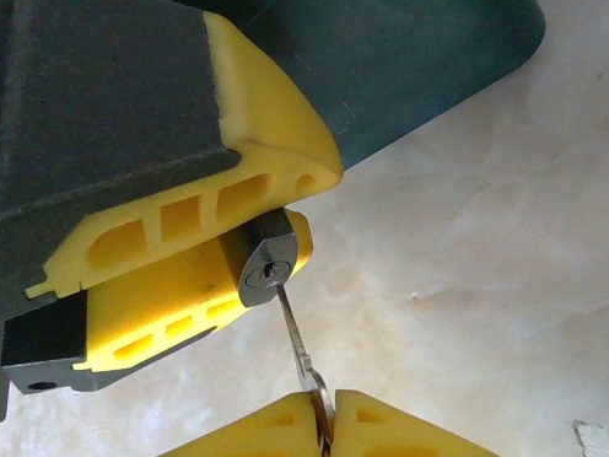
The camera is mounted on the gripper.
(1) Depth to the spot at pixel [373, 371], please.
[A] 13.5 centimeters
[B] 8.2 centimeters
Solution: A
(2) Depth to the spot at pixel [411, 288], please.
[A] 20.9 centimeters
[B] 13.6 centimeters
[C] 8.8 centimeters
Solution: B
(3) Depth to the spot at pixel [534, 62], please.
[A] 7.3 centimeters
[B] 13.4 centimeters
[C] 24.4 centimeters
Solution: B
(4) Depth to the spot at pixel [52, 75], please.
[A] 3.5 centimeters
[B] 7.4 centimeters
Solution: B
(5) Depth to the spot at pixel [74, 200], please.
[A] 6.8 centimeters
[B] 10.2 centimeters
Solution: A
